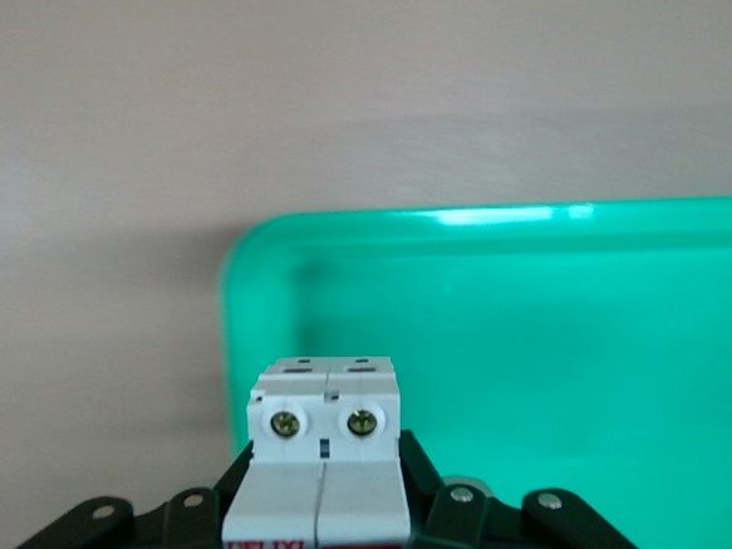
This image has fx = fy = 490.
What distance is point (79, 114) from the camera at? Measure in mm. 234
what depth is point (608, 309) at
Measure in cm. 23.9
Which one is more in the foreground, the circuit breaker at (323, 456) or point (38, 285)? circuit breaker at (323, 456)
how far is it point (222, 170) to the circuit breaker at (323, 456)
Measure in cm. 16.1
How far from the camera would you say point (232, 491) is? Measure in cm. 11.9
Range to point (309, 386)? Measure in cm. 12.9
